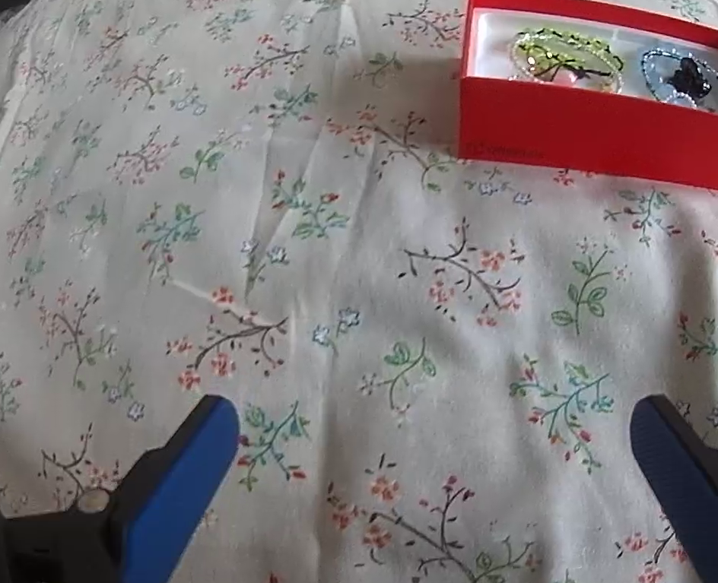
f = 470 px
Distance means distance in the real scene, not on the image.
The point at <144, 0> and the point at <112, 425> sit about 38.7cm from each other.
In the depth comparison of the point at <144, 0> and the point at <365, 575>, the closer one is the point at <365, 575>.
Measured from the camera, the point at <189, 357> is 20.8cm away.
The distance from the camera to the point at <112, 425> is 19.6cm.
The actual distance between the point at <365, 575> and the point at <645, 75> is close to 27.6cm.
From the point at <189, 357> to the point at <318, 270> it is 7.3cm.
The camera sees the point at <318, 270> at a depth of 21.8cm.
